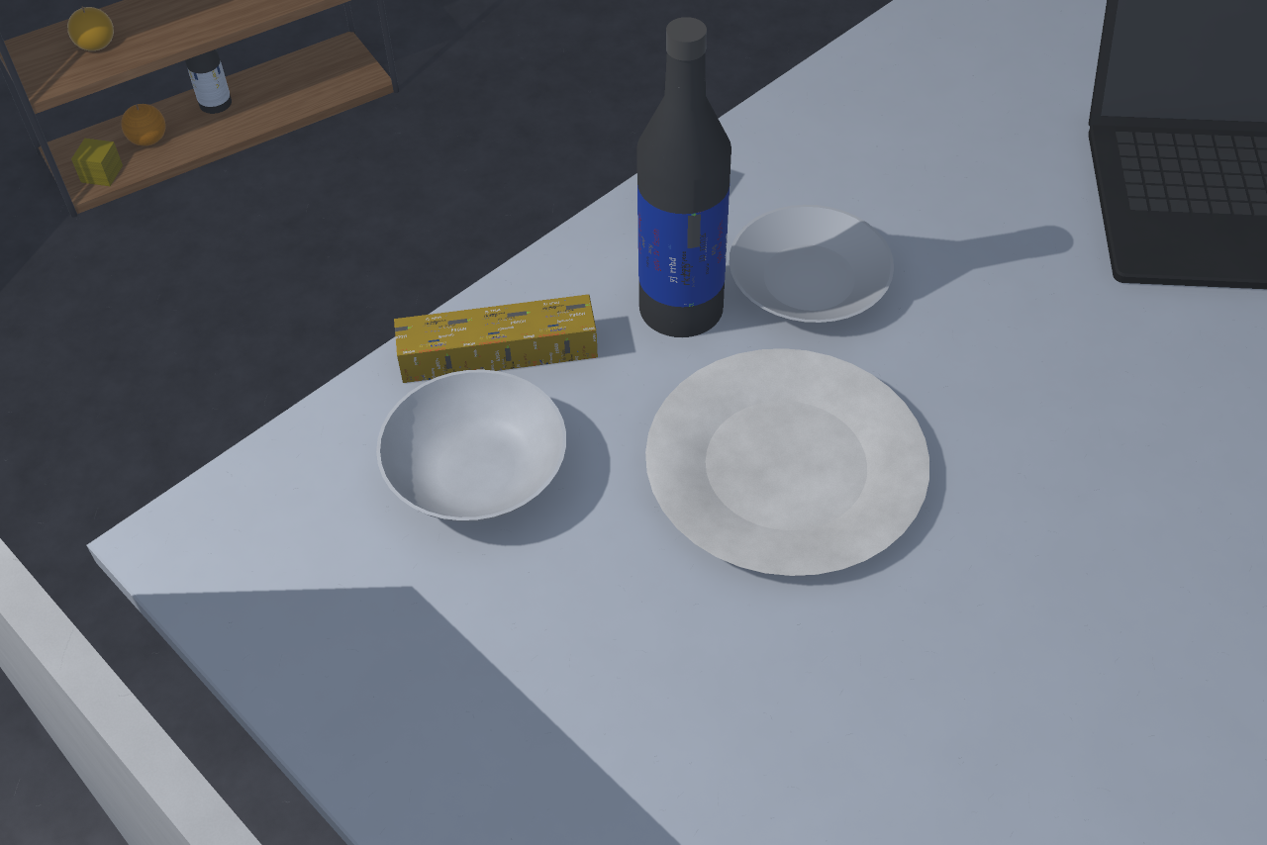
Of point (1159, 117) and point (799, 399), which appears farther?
point (1159, 117)

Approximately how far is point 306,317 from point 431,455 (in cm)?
107.6

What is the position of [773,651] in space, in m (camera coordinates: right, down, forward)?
(0.105, 0.172, 1.104)

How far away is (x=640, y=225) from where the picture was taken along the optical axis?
4.019ft

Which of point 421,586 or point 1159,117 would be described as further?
point 1159,117

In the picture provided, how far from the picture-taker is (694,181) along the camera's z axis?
1.156 meters

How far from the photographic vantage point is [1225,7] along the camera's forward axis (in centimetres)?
139.6

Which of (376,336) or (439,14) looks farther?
(439,14)

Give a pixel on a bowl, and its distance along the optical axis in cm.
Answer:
(471, 445), 122.3 cm

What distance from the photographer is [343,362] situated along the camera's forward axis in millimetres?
2167

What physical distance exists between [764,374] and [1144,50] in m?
0.522

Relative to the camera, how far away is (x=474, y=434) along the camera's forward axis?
1.230 m

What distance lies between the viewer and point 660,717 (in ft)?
3.516

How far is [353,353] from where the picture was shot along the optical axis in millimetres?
2178

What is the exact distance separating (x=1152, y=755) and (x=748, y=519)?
345mm

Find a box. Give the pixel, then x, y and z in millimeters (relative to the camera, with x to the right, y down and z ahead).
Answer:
(496, 337), at (-117, -72, 1252)

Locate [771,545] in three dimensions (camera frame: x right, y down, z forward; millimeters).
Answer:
(108, 97, 1150)

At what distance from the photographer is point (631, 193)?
55.73 inches

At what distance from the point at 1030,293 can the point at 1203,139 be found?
0.275m
